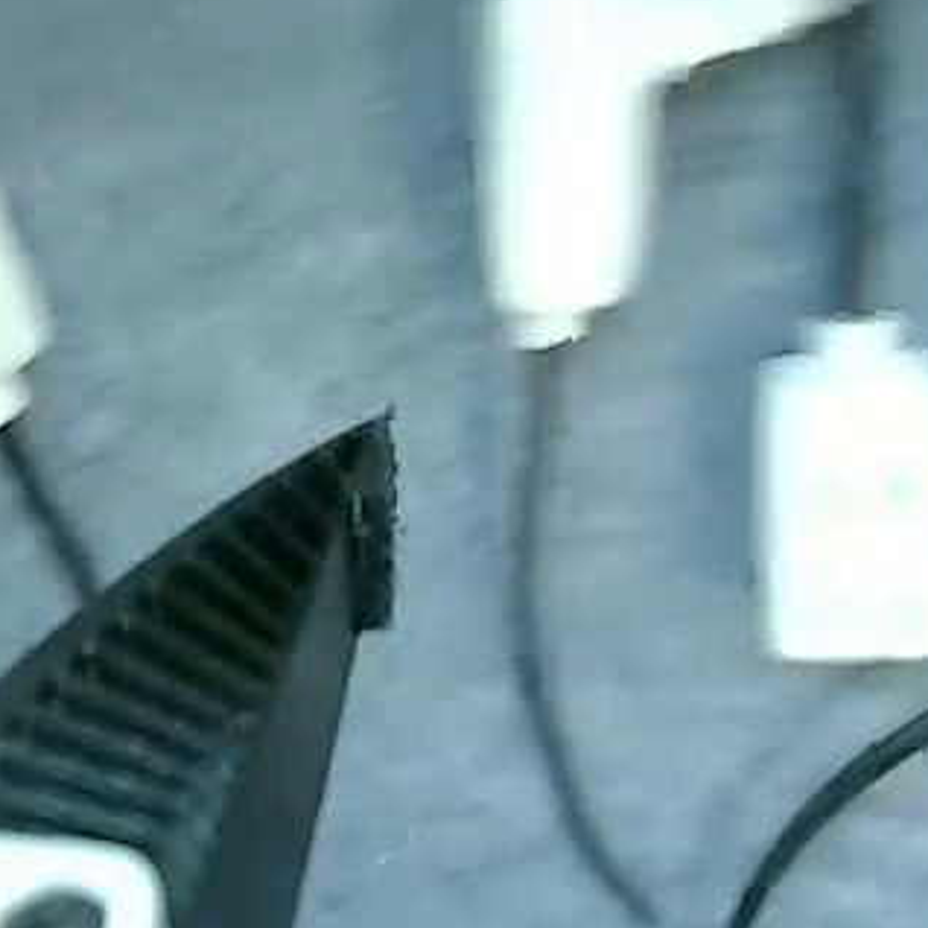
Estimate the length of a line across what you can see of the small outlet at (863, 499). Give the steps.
True span ≈ 5.8 cm
Edge pixels: (863, 316), (863, 660)
Span in the image = 660 − 316 = 344 px
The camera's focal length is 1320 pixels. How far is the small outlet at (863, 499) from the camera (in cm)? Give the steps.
Depth = focal length × true span / span in the image = 1320 × 5.8 / 344 = 22.3 cm
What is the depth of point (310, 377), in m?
0.248
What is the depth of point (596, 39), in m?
0.201
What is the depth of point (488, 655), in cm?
25.4
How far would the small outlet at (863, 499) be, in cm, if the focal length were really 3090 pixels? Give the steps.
Depth = focal length × true span / span in the image = 3090 × 5.8 / 344 = 52.1 cm
